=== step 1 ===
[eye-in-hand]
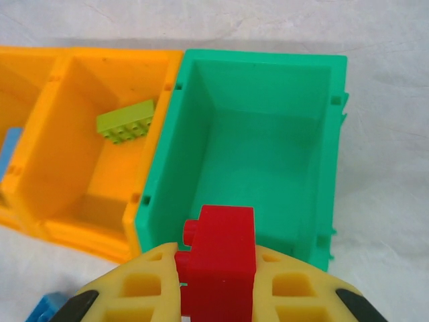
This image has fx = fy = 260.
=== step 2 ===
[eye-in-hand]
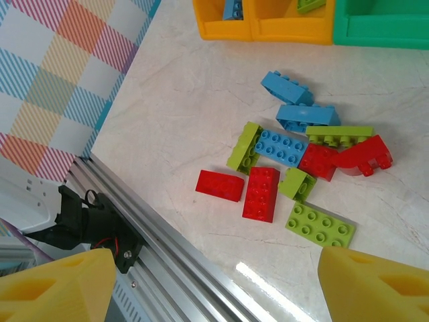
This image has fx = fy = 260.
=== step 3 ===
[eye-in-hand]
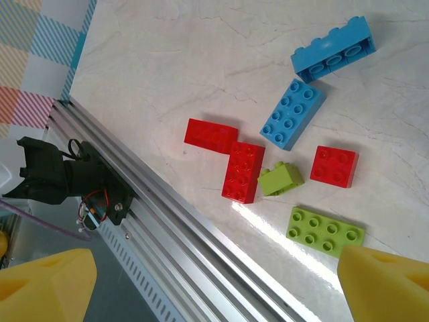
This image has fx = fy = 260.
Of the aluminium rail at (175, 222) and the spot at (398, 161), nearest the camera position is the spot at (398, 161).
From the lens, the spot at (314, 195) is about 0.253 m away.
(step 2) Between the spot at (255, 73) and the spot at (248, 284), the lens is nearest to the spot at (248, 284).
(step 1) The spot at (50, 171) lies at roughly 0.238 m from the camera.
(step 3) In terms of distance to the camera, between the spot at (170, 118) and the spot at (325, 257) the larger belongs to the spot at (170, 118).
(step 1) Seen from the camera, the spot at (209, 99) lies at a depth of 0.247 m.
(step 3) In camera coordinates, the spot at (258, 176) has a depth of 0.289 m.
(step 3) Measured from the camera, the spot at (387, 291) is 0.069 m away.
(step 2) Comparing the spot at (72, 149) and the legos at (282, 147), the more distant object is the spot at (72, 149).
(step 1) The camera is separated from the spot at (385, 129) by 0.231 m.
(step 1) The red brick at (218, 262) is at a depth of 0.073 m.
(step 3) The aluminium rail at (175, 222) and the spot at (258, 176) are 0.146 m apart.
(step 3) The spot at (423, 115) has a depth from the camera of 0.206 m.
